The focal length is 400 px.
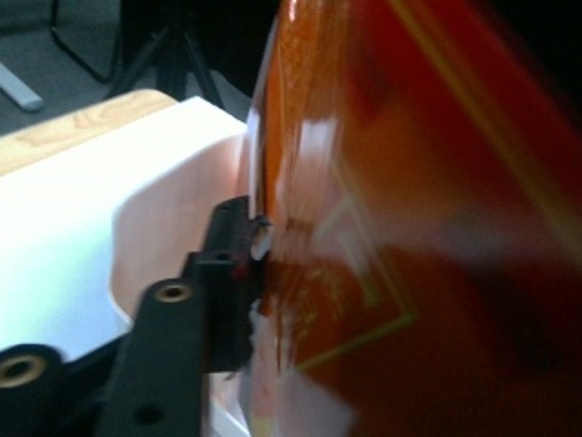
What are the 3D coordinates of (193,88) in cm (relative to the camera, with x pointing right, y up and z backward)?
(-38.7, 51.5, -153.6)

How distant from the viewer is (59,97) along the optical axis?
1332 millimetres

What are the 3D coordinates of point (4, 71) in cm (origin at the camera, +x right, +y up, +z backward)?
(-99.0, 50.7, -128.1)

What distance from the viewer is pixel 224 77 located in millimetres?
1484

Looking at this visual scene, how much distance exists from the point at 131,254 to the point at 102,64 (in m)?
1.637

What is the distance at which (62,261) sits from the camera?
246 mm

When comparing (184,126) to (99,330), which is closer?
(99,330)

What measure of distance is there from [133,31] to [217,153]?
1313mm

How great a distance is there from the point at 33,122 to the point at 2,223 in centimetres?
118.8

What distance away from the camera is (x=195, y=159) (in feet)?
0.723

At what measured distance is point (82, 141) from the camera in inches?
13.70

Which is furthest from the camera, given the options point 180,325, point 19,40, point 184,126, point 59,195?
point 19,40

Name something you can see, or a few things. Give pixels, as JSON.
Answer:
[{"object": "glossy foil", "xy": [422, 226]}]

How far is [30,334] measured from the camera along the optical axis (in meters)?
0.210

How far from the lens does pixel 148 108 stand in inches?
16.24

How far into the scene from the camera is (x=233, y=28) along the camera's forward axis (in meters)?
1.344

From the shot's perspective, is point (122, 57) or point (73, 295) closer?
point (73, 295)

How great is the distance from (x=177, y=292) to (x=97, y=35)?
200.9 centimetres
